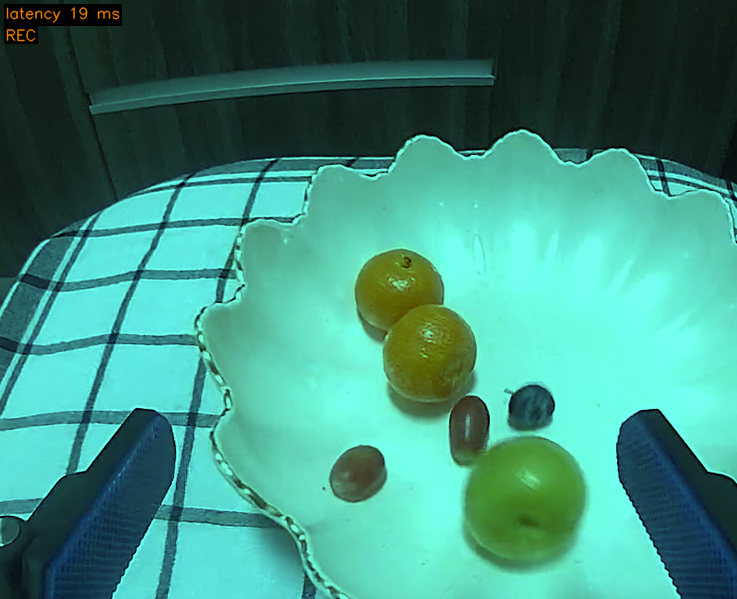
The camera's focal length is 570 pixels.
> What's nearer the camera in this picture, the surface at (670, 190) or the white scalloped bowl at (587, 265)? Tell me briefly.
The white scalloped bowl at (587, 265), I think.
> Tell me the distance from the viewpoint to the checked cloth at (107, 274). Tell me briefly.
Maybe 34.6 centimeters.
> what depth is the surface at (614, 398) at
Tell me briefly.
The surface at (614, 398) sits about 26.0 centimeters away.
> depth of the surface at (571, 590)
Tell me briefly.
I'd estimate 18.8 centimeters.
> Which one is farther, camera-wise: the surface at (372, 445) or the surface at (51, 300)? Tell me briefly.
The farther one is the surface at (51, 300).
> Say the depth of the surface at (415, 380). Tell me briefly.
24.6 centimeters, roughly.
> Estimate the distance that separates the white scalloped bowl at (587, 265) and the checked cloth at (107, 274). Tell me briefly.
approx 30.2 centimeters
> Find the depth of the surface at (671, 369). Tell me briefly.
Roughly 26.6 centimeters.
